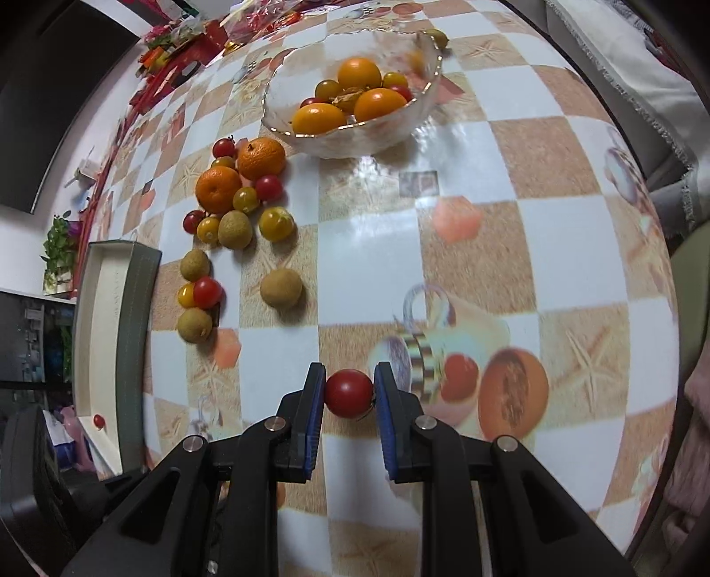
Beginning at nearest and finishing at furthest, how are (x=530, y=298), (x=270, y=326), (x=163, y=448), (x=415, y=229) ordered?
(x=530, y=298) < (x=415, y=229) < (x=270, y=326) < (x=163, y=448)

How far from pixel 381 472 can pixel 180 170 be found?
1.138 feet

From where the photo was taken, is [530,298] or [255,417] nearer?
[530,298]

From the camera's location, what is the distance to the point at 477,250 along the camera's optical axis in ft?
0.451

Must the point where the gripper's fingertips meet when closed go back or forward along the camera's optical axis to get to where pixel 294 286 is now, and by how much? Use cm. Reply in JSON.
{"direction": "forward", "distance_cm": 2.6}

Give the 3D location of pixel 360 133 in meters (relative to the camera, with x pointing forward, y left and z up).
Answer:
(0.123, -0.006, 0.089)

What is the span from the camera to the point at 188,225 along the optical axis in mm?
195

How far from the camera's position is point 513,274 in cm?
12.9

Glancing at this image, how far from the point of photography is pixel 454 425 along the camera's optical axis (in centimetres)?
12.9

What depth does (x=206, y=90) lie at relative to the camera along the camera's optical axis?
270 mm

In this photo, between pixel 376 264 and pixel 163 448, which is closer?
pixel 376 264

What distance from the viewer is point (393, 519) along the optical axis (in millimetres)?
130

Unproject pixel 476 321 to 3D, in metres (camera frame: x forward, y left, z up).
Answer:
(0.133, -0.068, -0.010)

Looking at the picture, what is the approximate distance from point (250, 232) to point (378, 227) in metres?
0.089

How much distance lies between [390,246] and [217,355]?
0.146 metres

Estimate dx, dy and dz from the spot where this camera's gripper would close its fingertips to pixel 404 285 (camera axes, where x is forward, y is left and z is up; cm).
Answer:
(2.0, -3.0, 4.6)

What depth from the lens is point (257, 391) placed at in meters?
0.171

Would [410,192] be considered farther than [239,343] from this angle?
No

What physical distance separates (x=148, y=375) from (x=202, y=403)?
3.59 inches

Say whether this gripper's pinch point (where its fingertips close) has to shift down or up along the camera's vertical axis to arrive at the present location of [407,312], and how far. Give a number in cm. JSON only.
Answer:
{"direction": "up", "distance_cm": 3.1}

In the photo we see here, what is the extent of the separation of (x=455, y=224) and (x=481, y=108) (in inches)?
4.03

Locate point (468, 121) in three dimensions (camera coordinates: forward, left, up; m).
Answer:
(0.146, -0.084, 0.126)

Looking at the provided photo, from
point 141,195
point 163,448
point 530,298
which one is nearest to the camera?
point 530,298

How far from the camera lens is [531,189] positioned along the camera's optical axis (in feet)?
0.417

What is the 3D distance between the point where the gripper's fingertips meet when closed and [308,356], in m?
0.042

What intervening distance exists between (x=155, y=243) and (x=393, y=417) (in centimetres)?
29.0

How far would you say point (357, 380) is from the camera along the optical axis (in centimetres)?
12.0
